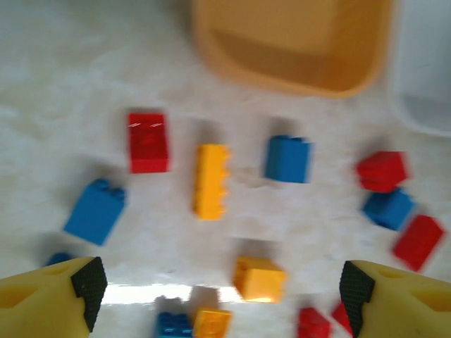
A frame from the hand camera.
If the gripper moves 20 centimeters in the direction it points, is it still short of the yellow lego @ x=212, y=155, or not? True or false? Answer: False
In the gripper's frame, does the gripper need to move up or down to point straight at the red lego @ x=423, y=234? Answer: down
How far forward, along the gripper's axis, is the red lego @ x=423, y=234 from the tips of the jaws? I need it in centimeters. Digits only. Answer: 19.3
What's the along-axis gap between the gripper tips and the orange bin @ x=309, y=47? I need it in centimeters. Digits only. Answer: 23.5
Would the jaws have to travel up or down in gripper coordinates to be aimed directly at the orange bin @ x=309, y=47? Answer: up
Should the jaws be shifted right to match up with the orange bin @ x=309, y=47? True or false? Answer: True
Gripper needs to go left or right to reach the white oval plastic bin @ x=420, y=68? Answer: right
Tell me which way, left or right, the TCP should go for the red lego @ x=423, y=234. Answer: right
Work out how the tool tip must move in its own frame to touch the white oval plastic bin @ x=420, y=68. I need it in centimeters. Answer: 23.4 to the right, 3.9 up, 27.9 forward
